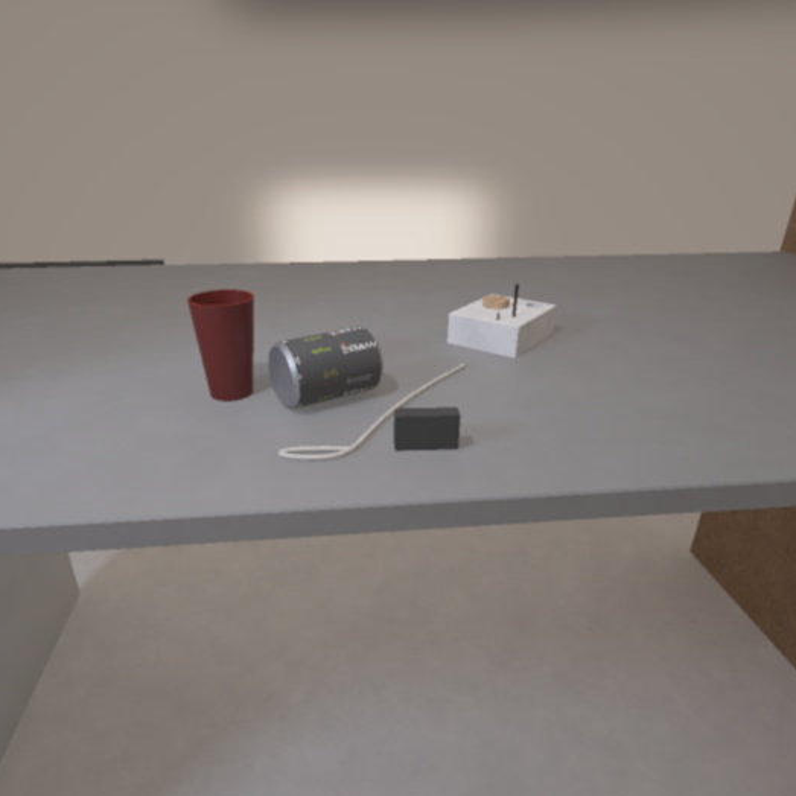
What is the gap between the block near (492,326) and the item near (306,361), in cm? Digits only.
18.5
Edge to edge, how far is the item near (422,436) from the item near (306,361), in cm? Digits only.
9.5
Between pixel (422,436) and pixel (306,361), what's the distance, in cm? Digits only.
14.8
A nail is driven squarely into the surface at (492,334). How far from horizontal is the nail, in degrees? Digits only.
0
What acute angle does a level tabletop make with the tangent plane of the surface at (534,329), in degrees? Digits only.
89
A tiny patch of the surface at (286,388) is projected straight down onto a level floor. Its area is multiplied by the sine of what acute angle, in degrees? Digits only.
0
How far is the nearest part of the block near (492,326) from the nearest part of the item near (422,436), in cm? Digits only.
25.8
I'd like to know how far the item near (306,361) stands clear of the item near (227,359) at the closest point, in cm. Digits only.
2.1
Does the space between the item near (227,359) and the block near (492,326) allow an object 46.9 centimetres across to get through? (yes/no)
no
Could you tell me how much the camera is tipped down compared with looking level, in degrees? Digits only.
24
